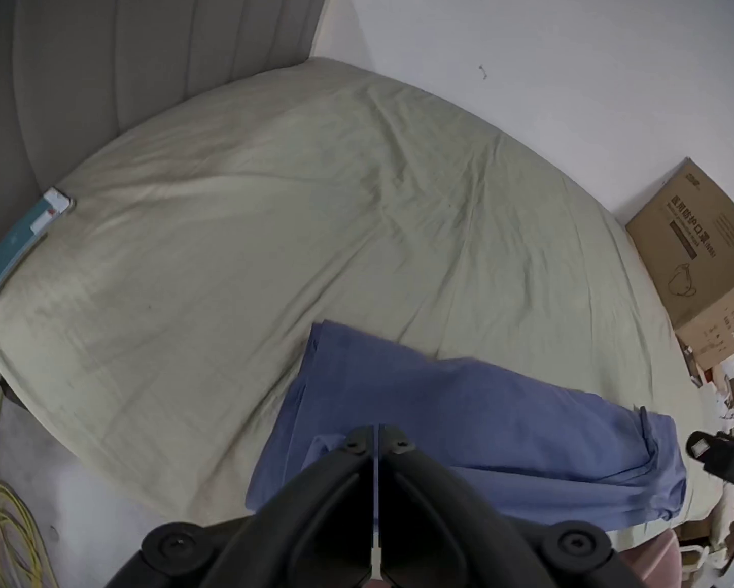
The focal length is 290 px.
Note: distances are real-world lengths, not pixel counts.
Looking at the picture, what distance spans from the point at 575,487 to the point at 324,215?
15.22 inches

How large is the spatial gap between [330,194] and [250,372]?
0.730 feet

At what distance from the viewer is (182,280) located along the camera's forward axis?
0.676 ft

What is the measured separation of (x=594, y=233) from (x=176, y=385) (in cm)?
91.1

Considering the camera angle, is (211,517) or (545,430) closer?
(211,517)

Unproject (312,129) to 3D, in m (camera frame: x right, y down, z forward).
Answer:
(-0.088, -0.262, 0.410)

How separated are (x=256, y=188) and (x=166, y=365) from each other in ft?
0.690

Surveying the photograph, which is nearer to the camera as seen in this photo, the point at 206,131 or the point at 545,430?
the point at 545,430

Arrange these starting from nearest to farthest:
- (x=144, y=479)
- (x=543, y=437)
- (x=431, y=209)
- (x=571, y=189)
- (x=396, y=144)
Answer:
(x=144, y=479)
(x=543, y=437)
(x=431, y=209)
(x=396, y=144)
(x=571, y=189)

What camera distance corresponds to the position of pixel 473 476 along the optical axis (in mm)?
184

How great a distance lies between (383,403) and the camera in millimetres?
199

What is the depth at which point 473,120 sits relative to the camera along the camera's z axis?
790 mm

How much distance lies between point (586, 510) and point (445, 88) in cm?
115.2

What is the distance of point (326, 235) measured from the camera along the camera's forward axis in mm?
282

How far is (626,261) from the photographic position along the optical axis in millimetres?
640

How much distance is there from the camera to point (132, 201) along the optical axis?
233 mm

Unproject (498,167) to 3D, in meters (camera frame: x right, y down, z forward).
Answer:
(0.298, -0.293, 0.579)

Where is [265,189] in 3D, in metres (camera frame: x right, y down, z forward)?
(-0.113, -0.117, 0.297)

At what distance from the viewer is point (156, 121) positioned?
0.332 meters

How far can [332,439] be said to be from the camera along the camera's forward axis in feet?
0.554

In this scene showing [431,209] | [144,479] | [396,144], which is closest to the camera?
[144,479]

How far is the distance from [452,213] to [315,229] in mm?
205

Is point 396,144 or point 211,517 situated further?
point 396,144
